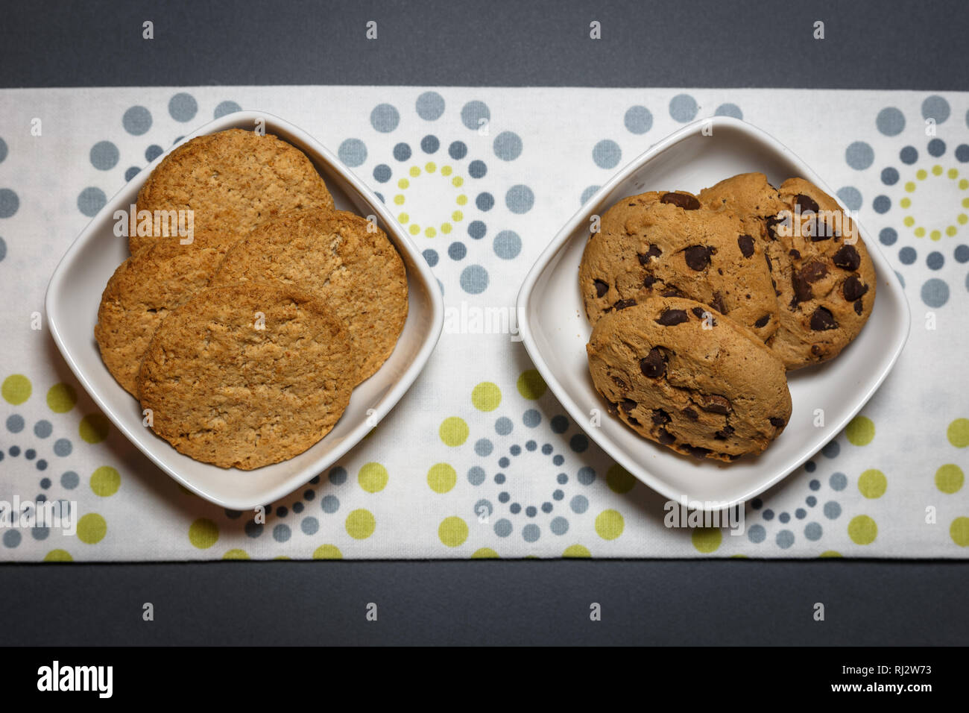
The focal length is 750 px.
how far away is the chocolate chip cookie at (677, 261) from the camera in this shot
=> 261 millimetres.
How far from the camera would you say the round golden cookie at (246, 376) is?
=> 265 millimetres.
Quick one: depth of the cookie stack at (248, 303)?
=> 253 millimetres.
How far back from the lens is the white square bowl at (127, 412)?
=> 274 millimetres.
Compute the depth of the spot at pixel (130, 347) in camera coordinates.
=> 269 millimetres.
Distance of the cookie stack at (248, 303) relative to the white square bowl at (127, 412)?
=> 66 millimetres.
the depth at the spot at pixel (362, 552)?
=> 301 millimetres.
